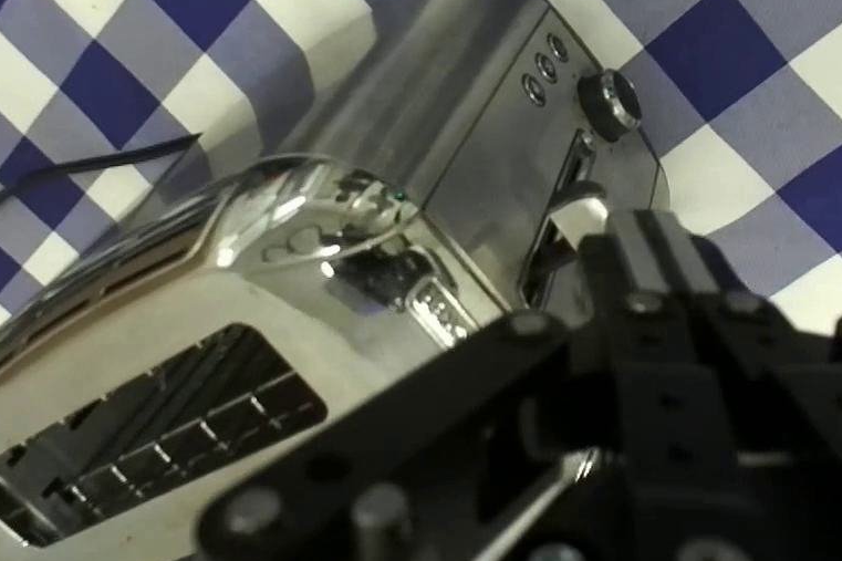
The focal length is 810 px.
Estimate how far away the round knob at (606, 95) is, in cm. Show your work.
Actual size ~ 2.5 cm
Edge pixels: (596, 74), (625, 133)
Apparent size = sqrt((625 - 596)**2 + (133 - 74)**2) = 66 px
Depth = focal length * actual size / apparent size = 810 * 2.5 / 66 = 30.7 cm
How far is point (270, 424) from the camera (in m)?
0.236
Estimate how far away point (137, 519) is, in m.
0.253
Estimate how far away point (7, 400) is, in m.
0.234
